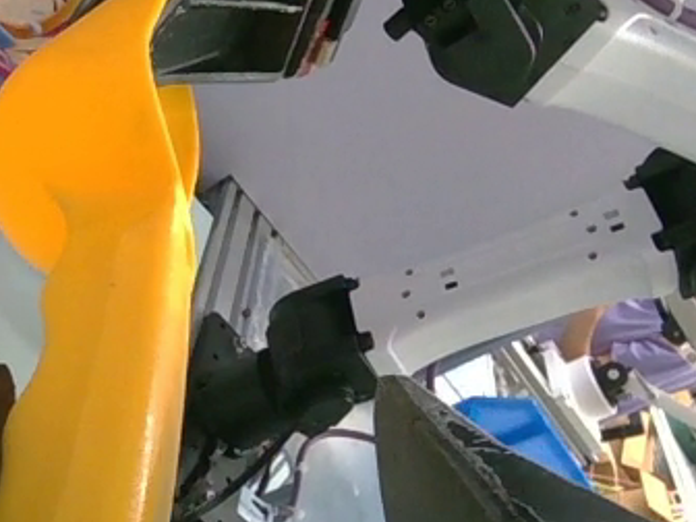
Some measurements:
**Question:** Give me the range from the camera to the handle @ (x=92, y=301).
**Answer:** 5.6 in

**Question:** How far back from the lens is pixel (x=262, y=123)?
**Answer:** 34.6 in

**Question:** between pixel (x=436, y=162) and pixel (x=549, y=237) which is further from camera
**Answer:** pixel (x=436, y=162)

